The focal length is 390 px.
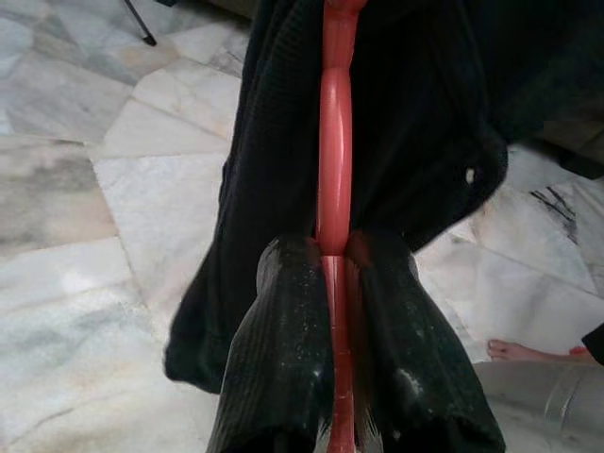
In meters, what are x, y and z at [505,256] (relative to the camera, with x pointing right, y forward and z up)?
(0.539, 1.024, -0.085)

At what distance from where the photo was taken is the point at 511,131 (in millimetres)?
103

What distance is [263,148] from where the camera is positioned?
0.113 m

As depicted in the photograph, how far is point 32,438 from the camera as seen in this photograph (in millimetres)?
607

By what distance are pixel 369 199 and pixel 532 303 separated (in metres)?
1.033

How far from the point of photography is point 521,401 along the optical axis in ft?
0.945

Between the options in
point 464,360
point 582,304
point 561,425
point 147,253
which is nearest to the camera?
point 464,360

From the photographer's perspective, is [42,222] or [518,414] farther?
[42,222]

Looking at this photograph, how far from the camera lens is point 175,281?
2.568 ft

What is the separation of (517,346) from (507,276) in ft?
0.602

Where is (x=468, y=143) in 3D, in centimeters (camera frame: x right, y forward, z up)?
(4.5, 10.5, 2.2)

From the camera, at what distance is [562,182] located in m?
1.225

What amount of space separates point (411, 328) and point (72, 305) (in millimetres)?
809

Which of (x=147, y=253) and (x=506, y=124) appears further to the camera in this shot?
(x=147, y=253)

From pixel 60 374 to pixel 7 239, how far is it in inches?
11.89

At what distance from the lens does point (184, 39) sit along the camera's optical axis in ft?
3.732

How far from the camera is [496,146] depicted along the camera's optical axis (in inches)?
4.06

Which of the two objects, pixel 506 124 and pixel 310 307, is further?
pixel 506 124

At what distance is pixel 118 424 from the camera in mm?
647

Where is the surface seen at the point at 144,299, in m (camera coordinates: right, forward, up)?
(-0.318, 0.750, -0.148)

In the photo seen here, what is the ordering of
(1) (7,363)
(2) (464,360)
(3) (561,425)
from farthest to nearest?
(1) (7,363)
(3) (561,425)
(2) (464,360)

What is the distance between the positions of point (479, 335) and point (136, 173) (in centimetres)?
89.0
